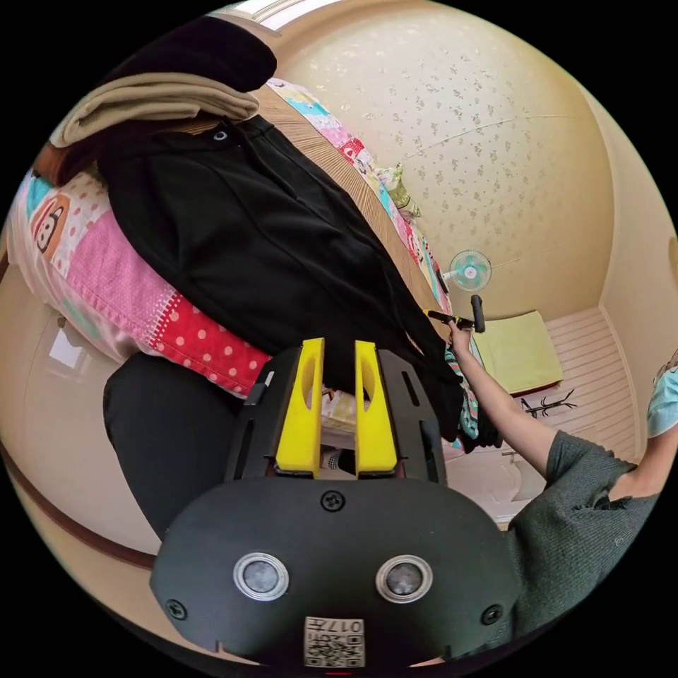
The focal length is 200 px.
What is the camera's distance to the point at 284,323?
0.235 meters

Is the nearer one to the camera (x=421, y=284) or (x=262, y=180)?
(x=262, y=180)

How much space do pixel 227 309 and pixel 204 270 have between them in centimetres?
4.7

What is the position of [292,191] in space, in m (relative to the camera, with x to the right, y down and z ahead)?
(-0.086, -0.269, 0.280)

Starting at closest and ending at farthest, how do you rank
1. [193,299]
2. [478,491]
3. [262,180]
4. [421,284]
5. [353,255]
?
[193,299], [262,180], [353,255], [421,284], [478,491]

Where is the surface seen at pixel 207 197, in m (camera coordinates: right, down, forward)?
(-0.151, -0.168, 0.156)

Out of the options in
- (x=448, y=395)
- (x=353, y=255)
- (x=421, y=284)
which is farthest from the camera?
(x=421, y=284)

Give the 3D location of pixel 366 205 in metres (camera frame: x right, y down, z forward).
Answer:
(0.100, -0.563, 0.683)

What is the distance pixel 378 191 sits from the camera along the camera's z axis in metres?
1.024

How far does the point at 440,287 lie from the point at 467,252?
495mm

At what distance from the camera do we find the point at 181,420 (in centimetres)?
16.7

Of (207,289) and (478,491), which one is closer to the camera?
(207,289)

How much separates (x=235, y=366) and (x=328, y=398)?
15.6 centimetres

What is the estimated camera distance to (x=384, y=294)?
44.9 centimetres

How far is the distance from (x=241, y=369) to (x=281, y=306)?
0.291 feet

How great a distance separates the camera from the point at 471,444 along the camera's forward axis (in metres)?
1.007

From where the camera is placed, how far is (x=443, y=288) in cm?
186.9

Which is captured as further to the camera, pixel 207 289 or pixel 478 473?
pixel 478 473

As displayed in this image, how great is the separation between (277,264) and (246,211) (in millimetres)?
84

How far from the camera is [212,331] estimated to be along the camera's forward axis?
0.183 meters

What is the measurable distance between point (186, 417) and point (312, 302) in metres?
0.221

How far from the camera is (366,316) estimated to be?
39.3 cm

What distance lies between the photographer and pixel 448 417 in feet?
2.396
